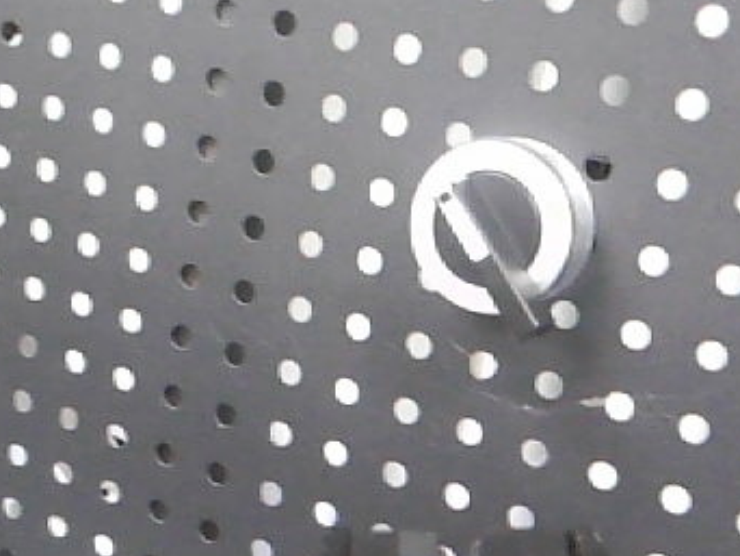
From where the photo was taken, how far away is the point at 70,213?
11.82 inches

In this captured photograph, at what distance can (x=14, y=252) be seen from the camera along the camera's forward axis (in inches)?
12.27

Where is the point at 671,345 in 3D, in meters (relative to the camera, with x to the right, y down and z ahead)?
(0.066, 0.015, 0.230)

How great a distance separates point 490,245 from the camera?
0.706 feet

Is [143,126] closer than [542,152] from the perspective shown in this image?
No

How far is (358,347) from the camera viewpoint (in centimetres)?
26.5

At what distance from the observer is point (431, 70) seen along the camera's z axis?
0.810ft

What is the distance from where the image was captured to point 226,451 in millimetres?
286

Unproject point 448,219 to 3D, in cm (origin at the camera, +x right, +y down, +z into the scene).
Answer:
(1.6, -1.2, 21.9)

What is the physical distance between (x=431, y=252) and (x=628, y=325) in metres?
0.047

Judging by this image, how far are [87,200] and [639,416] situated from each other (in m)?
0.157

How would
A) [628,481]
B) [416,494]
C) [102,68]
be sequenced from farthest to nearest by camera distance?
[102,68] → [416,494] → [628,481]

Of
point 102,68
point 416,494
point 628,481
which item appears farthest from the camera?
point 102,68

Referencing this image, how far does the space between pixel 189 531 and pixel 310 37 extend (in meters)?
0.136

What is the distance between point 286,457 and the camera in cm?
27.8

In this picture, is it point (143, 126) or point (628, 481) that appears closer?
point (628, 481)

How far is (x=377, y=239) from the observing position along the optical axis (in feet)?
0.849

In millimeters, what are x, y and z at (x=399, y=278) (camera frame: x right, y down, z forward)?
(7, 0, 258)

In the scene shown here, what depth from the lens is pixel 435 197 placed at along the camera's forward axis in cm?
22.4

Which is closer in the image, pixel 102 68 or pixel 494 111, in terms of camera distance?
pixel 494 111

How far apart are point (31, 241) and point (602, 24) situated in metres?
0.169

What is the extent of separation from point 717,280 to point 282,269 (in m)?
0.107

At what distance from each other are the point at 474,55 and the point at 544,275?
2.18 inches
